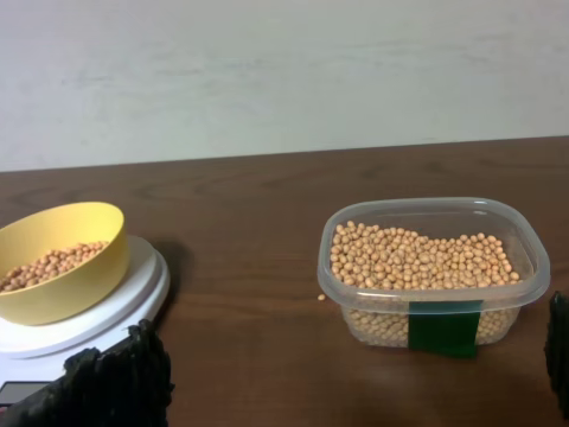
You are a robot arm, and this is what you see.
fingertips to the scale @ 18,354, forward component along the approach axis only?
5.6 inches
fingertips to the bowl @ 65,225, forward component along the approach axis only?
9.6 inches
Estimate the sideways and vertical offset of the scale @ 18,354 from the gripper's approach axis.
left by 9.6 inches, down by 5.7 inches
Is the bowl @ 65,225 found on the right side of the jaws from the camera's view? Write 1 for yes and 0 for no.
0
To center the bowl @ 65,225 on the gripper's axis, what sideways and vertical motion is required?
left by 10.2 inches, down by 3.5 inches
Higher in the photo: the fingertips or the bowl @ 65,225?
the bowl @ 65,225
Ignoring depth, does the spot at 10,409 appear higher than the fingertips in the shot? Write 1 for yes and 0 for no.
0
